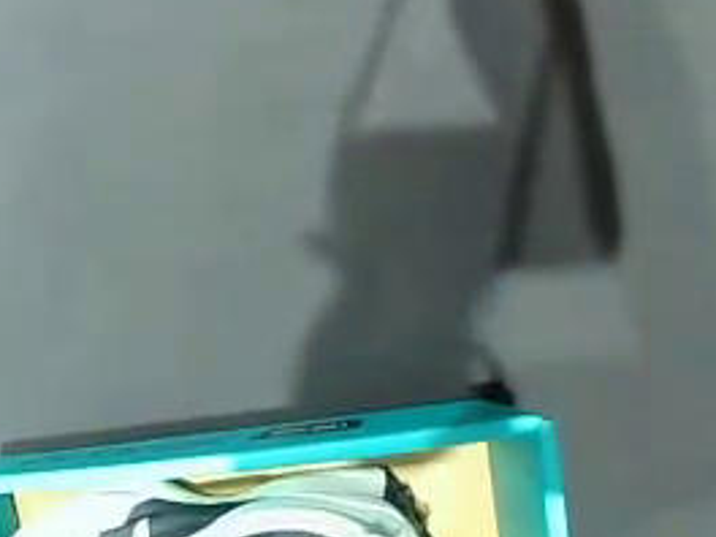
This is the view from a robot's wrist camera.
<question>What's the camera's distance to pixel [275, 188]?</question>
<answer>39.0 cm</answer>
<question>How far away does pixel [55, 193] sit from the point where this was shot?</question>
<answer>40.3 cm</answer>
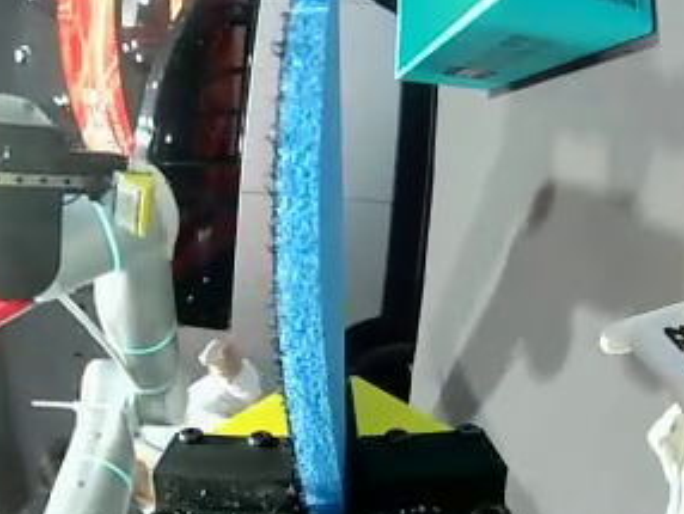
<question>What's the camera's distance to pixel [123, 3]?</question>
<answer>496.2 cm</answer>
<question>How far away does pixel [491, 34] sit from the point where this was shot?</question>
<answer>39.5 cm</answer>
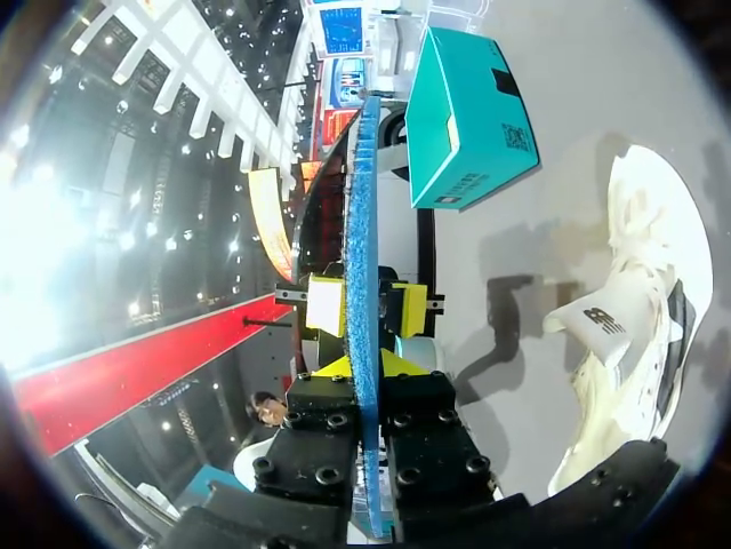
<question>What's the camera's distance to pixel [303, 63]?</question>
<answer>599.5 cm</answer>
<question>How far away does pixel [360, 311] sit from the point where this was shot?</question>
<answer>6.3 cm</answer>
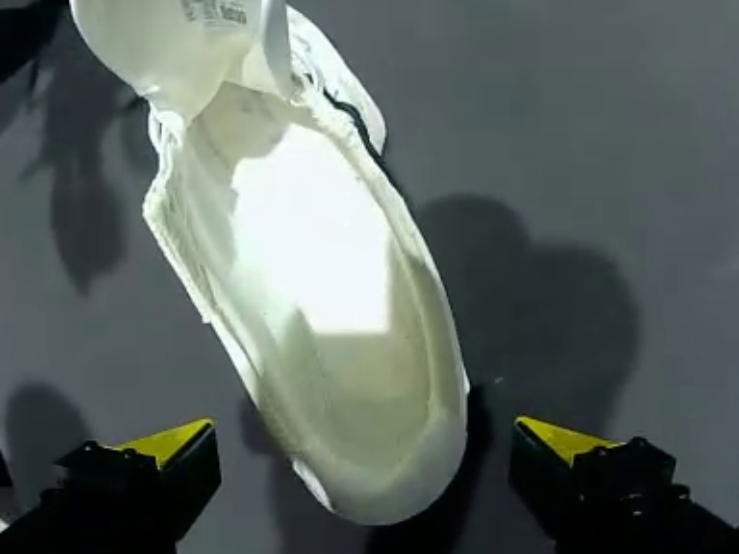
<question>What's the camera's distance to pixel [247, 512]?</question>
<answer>21.2 cm</answer>
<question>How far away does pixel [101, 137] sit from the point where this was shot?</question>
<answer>24.4 cm</answer>
